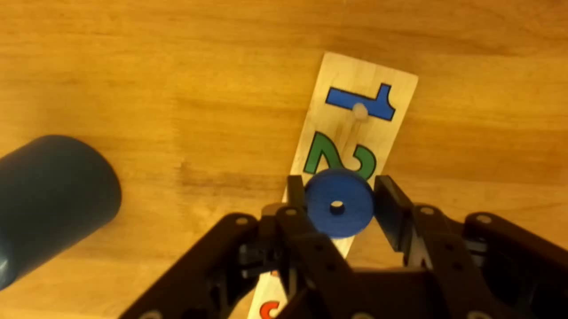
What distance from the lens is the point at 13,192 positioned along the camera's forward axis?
174mm

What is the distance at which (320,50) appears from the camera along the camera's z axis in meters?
0.187

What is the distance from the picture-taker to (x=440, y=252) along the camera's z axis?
9.4cm

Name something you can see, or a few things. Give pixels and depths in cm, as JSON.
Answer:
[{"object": "wooden holder", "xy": [341, 72], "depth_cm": 18.9}]

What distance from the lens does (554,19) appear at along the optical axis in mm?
169

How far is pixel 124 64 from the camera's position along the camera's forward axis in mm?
202

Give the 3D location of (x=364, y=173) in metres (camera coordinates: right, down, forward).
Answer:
(0.052, 0.008, 0.210)

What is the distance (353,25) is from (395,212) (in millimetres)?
106

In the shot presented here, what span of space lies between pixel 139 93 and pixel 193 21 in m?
0.058

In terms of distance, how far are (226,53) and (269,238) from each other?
12.2cm

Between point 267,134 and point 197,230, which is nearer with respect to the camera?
point 267,134

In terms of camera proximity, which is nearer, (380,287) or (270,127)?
(380,287)

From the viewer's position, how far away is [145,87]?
0.676ft

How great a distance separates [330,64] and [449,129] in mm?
82

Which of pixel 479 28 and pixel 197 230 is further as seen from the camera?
pixel 197 230

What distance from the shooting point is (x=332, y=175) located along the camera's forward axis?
161 mm

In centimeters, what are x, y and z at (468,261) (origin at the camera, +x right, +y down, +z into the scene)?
(5.1, 2.8, 9.1)

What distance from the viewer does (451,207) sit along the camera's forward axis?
8.41 inches
